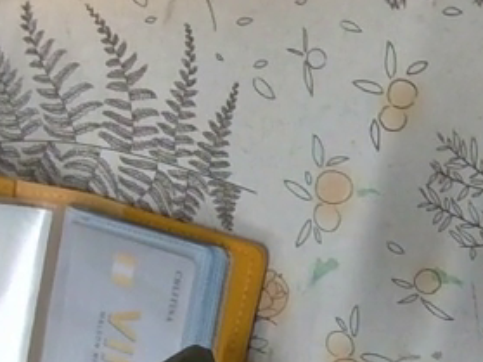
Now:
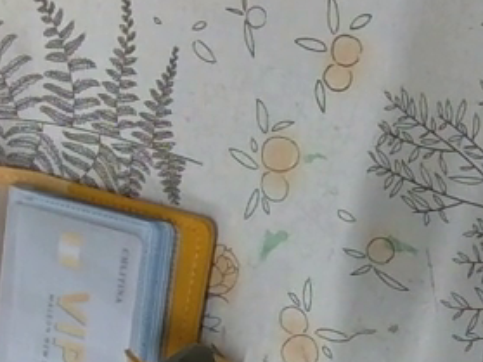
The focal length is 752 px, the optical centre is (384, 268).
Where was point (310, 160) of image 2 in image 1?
[363, 194]
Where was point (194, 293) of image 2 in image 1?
[244, 315]
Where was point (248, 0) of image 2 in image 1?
[309, 43]
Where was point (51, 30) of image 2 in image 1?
[113, 60]
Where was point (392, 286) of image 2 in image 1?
[437, 315]
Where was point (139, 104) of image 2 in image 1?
[197, 134]
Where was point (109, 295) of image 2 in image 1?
[162, 314]
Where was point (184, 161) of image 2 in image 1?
[239, 190]
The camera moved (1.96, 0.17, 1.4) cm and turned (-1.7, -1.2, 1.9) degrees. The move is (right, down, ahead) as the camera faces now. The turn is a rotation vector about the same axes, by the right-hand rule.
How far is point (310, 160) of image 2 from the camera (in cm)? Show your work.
In image 1: (363, 194)
Lens distortion: small
Without the rotation = (363, 194) rotated by (1.7, 1.2, -1.9) degrees = (376, 172)
Shift in x = 376 − 310 = 66 px
Pixels from centre = 376 − 384 = -8 px
Depth = (focal length × move right − pixels from centre × move ahead) ÷ shift = (752 × 1.96 − (-8) × 1.4) ÷ 66 = (1473.92 − (-11.2)) ÷ 66 = 1485.12 ÷ 66 = 22.5 cm
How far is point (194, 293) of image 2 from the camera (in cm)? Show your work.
In image 1: (244, 315)
Lens distortion: small
Without the rotation = (244, 315) rotated by (1.7, 1.2, -1.9) degrees = (262, 297)
Shift in x = 262 − 194 = 68 px
Pixels from centre = 262 − 384 = -122 px
Depth = (focal length × move right − pixels from centre × move ahead) ÷ shift = (752 × 1.96 − (-122) × 1.4) ÷ 68 = (1473.92 − (-170.8)) ÷ 68 = 1644.72 ÷ 68 = 24.2 cm
